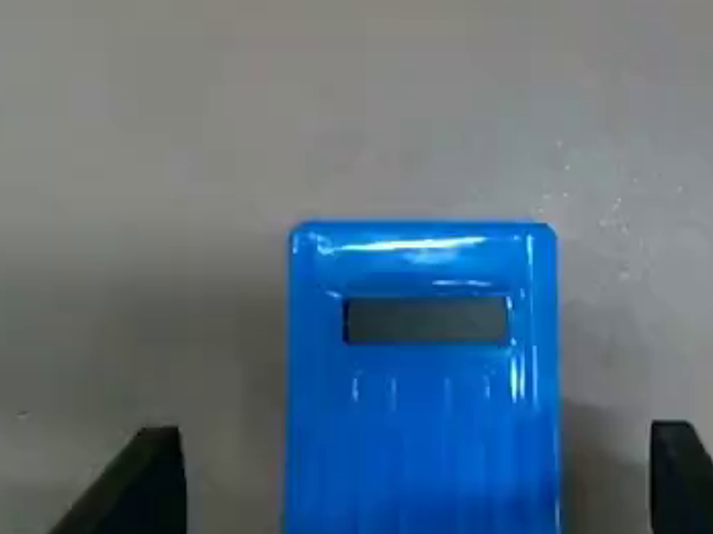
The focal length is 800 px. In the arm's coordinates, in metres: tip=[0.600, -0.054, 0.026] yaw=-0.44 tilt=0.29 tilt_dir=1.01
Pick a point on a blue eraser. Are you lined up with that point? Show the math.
Blue eraser: at (425, 416)
Going straight down, the gripper lands at: (424, 430)
Error right in the image ≈ 0.001 m
Error up in the image ≈ 0.005 m
Image right, in the arm's axes = (cos(yaw), sin(yaw)) = (cos(-0.44), sin(-0.44)) = (0.905, -0.426)
Image up, in the arm's axes = (-sin(yaw), cos(yaw)) = (0.426, 0.905)
Move = error right × image right + error up × image up = 0.001 × (0.905, -0.426) + 0.005 × (0.426, 0.905) = (0.003, 0.004) m
New position = tip + move = (0.600, -0.054) + (0.003, 0.004) = (0.603, -0.050) m
Length of the move = √(0.003² + 0.004²) = 0.005 m
Lined up (within 0.02 m)? 0.005 < 0.02, so yes
